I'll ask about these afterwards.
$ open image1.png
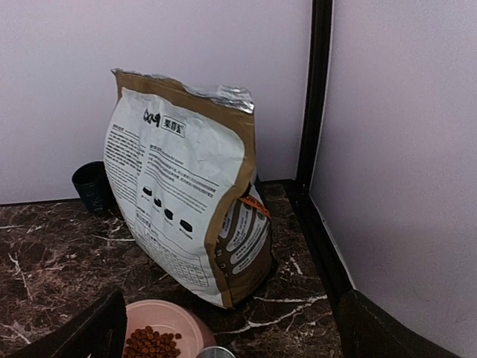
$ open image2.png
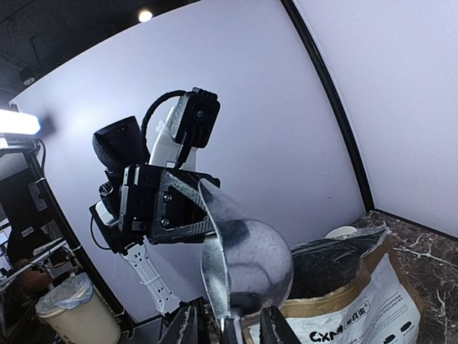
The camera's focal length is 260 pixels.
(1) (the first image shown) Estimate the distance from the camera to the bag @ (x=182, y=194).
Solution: Its depth is about 25.1 cm.
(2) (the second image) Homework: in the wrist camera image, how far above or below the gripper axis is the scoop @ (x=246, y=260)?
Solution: Around 1.2 cm up, I think.
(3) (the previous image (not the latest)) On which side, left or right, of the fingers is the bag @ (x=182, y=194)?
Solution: From what I can see, left.
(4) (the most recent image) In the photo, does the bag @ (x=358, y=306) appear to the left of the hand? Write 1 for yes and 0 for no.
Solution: 0
